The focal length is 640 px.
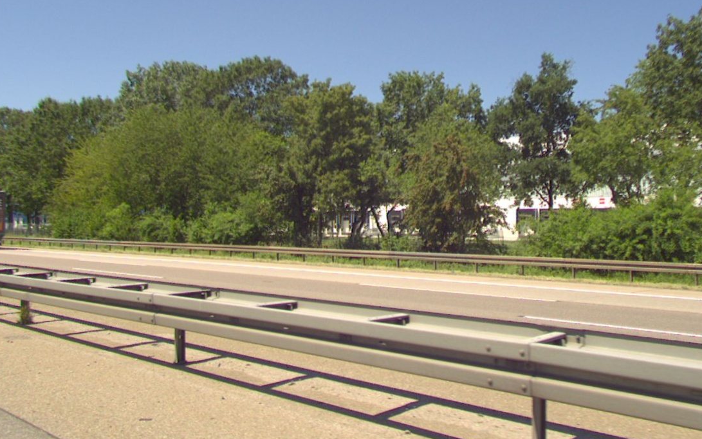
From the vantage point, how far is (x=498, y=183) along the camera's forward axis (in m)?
33.3

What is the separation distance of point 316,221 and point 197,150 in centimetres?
1374

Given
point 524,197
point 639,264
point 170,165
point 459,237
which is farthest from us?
point 170,165

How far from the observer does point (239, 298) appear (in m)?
13.6

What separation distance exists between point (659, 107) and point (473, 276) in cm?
2451

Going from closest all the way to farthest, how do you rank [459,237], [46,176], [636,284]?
[636,284] → [459,237] → [46,176]

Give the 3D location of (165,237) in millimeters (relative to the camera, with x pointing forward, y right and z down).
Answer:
(45461, -13051, 1189)

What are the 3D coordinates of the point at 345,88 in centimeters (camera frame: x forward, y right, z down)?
(3475, -29, -693)

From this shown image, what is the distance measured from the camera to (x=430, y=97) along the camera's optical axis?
44.5 m

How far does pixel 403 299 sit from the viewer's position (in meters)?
14.6

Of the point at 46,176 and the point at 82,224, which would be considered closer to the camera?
the point at 82,224

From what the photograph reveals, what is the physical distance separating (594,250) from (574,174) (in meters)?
17.2

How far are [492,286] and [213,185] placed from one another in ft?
88.4

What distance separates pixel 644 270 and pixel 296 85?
43.1m

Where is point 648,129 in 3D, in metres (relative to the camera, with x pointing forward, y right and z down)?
(34.49, 16.16, -4.80)

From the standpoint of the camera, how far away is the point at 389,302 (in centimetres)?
1367

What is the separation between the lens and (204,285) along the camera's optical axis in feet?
58.0

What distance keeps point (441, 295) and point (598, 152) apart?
23106 mm

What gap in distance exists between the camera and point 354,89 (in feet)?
117

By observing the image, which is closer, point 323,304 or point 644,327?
point 644,327

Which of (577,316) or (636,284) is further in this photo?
(636,284)

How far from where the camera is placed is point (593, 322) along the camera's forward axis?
10.9 metres

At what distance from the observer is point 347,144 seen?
109 feet
